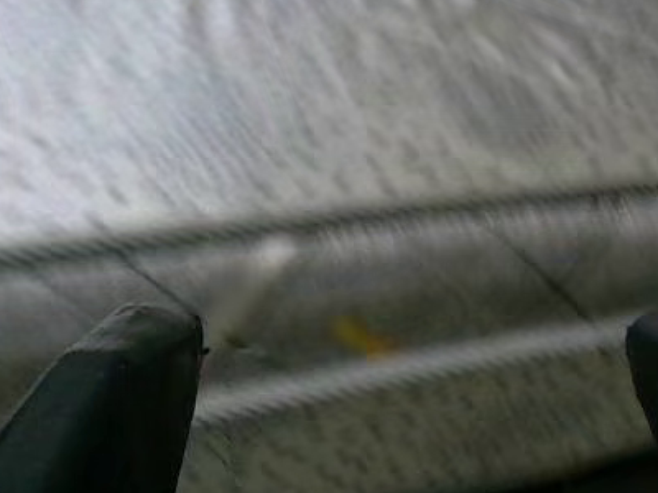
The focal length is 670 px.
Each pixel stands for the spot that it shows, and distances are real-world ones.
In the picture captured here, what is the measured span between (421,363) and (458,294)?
0.114ft

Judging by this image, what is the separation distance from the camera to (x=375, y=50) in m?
0.396

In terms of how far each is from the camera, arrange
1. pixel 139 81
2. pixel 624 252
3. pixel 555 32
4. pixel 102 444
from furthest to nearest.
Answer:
pixel 555 32, pixel 139 81, pixel 624 252, pixel 102 444

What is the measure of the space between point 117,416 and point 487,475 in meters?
0.362

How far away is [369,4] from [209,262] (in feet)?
0.843

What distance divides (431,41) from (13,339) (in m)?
0.286

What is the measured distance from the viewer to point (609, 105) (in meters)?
0.364

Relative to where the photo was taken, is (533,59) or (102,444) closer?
(102,444)

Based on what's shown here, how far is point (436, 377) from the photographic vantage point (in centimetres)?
29.9

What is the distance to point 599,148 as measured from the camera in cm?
33.0

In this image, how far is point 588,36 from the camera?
43.0 centimetres

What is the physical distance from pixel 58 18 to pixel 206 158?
168 mm

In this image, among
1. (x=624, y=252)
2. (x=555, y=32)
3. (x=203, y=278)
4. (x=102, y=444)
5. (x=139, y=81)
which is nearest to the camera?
(x=102, y=444)

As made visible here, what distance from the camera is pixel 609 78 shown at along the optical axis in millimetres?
389

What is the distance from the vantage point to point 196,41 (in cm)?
39.3

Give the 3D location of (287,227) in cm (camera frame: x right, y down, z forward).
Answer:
(-1.7, -0.7, 27.4)

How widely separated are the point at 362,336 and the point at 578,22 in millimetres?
290

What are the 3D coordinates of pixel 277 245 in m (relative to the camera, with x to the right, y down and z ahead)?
(-0.020, 0.000, 0.270)

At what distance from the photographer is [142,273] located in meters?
0.258

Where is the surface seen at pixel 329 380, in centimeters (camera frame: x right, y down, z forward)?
(0.1, 5.8, 28.7)

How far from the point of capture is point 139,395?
7.5cm

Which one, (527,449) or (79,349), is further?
(527,449)

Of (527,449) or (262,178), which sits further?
(527,449)
